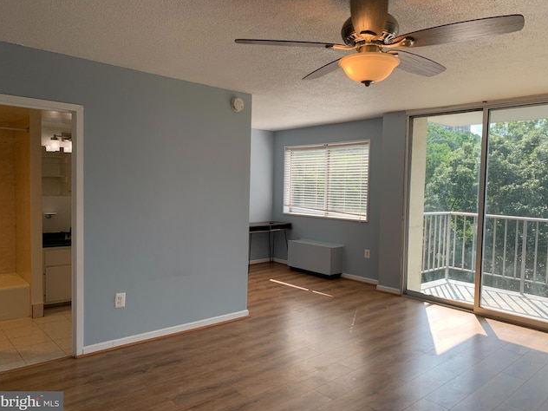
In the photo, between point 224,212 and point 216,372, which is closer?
point 216,372

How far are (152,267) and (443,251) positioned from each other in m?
3.41

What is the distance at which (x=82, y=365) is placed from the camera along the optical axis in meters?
2.97

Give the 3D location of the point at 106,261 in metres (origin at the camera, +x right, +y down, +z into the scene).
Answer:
(-1.37, 0.46, 3.24)

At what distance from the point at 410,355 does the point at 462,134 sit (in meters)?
2.63

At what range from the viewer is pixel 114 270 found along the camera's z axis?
329 centimetres

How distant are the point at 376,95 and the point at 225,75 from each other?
5.38ft

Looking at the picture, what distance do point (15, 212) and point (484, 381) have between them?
4953 millimetres

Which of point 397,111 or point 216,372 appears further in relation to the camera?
point 397,111

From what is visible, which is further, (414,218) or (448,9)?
(414,218)

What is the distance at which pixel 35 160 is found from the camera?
13.0ft

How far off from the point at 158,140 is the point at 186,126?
0.32 meters

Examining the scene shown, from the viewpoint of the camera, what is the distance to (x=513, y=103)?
4.07m

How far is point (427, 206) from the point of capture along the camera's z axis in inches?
193

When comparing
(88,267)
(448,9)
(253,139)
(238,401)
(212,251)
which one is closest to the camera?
(448,9)

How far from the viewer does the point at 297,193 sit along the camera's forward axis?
686 centimetres

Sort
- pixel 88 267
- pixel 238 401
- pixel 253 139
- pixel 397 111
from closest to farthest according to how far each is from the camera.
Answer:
pixel 238 401 → pixel 88 267 → pixel 397 111 → pixel 253 139

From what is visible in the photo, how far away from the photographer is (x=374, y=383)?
2.79 m

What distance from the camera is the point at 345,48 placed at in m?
1.92

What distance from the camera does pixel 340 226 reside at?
6.10 meters

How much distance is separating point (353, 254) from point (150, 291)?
3.30 m

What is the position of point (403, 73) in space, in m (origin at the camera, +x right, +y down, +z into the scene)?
(1.06, -1.08, 3.25)

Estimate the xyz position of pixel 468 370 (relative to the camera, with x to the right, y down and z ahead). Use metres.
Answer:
(1.49, 1.26, 3.03)
